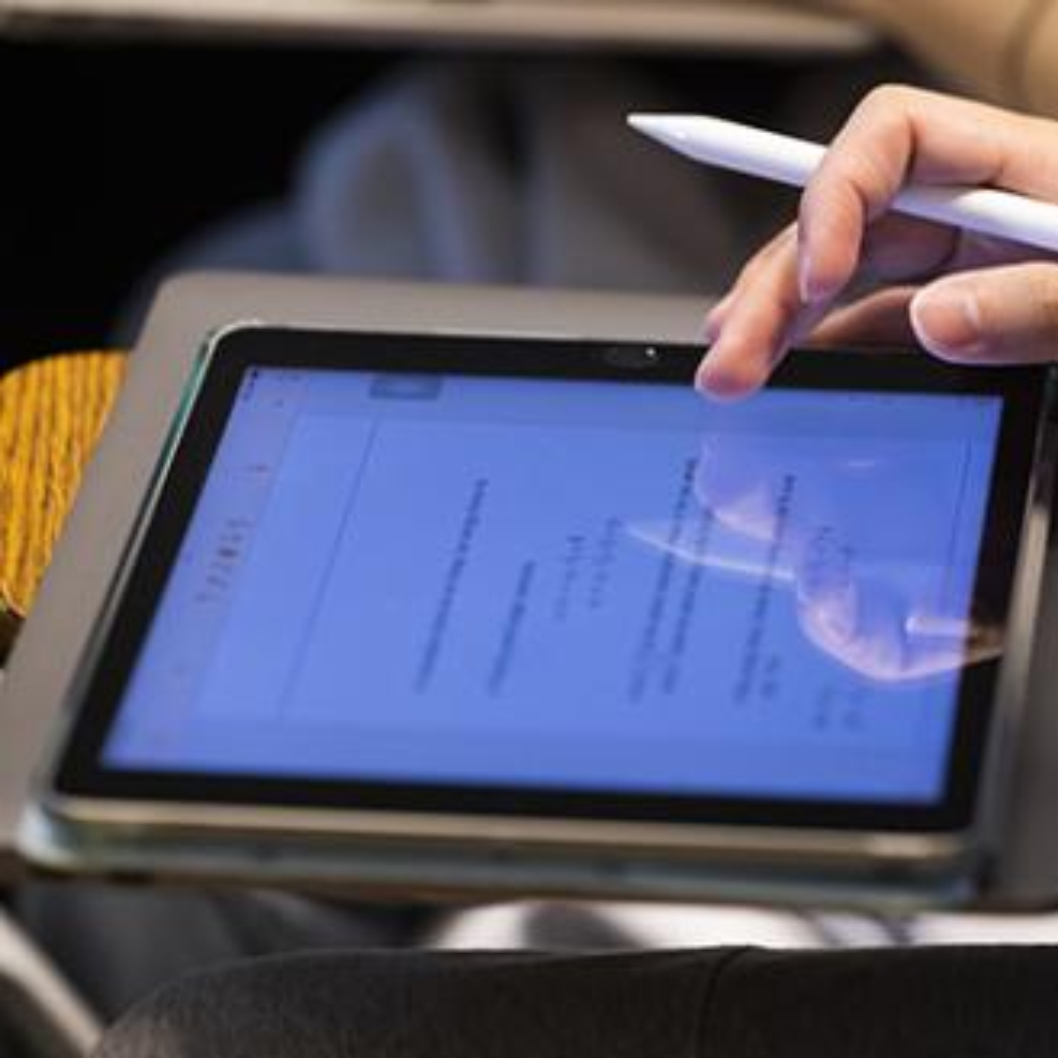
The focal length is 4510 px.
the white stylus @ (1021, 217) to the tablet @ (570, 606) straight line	15 cm
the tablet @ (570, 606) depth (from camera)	101 cm
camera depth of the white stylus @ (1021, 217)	107 cm
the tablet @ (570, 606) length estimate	21 cm
